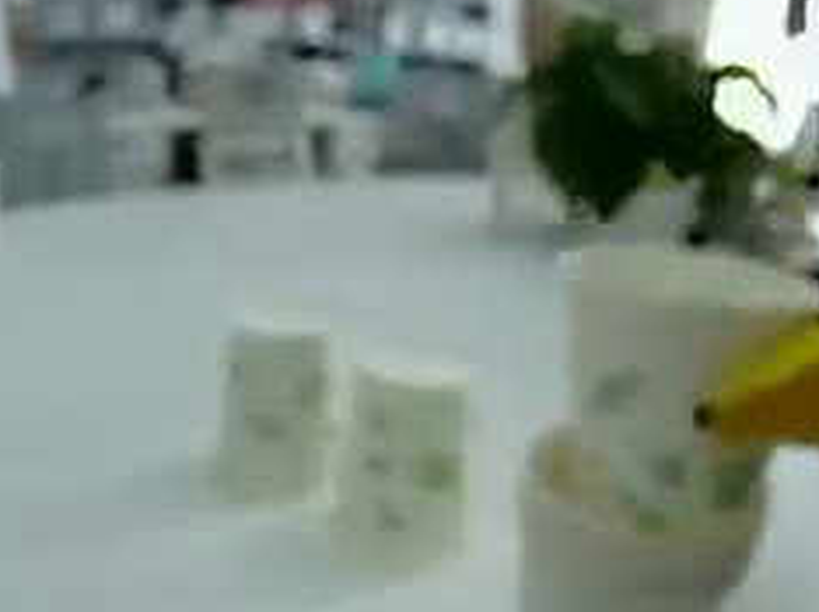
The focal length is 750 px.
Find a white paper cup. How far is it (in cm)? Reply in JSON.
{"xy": [274, 445], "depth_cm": 35.5}
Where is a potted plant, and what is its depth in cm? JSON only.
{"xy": [624, 113], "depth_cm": 76.9}
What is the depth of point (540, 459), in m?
0.212
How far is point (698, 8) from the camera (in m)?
5.058
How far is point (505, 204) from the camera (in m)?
1.042
